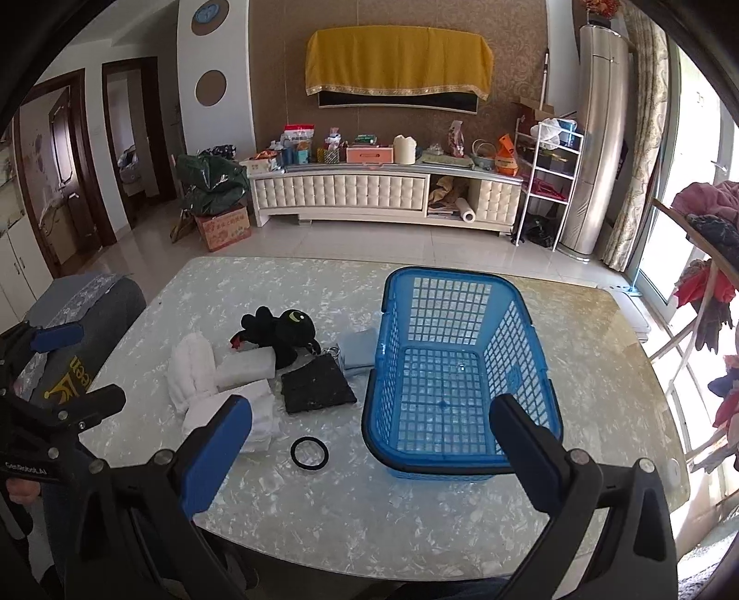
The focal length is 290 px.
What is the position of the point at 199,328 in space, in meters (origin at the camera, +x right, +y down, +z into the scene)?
(-0.331, 0.028, 0.470)

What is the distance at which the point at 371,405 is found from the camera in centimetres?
22.4

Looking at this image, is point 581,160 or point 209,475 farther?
point 581,160

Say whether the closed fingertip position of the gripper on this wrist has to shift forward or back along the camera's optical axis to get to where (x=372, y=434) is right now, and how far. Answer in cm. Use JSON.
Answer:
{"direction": "forward", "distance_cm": 7.5}

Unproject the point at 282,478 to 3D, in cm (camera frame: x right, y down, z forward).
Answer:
(-10.6, 19.5, 28.4)

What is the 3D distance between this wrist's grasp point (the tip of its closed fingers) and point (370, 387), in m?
0.11

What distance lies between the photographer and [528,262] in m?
1.48

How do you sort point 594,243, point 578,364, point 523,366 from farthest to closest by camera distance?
point 594,243, point 578,364, point 523,366

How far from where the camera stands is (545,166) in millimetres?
1250

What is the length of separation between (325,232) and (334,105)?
87.8 cm

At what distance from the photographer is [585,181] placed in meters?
1.26

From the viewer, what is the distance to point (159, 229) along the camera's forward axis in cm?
201.7

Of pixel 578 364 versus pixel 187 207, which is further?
pixel 187 207

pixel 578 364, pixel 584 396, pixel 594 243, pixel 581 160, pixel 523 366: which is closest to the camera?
pixel 523 366

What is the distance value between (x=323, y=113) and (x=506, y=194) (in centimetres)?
131.4

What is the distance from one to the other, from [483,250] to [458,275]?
4.383ft

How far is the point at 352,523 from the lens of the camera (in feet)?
0.81

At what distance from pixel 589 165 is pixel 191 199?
260.4 cm

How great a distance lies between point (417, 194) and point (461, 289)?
1381mm

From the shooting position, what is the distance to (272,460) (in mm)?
301

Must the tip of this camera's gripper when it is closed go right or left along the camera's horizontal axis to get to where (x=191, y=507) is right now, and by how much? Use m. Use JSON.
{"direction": "left", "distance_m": 0.052}

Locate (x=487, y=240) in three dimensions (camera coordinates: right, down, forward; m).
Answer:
(0.724, -0.467, 1.639)

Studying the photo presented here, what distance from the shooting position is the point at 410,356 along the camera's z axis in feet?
1.39

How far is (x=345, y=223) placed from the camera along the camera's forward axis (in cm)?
176.7

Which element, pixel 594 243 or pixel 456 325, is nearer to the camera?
pixel 456 325

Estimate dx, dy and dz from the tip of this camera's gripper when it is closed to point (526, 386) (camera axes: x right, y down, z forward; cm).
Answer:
(17.0, 4.3, 14.4)

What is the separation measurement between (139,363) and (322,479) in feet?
1.34
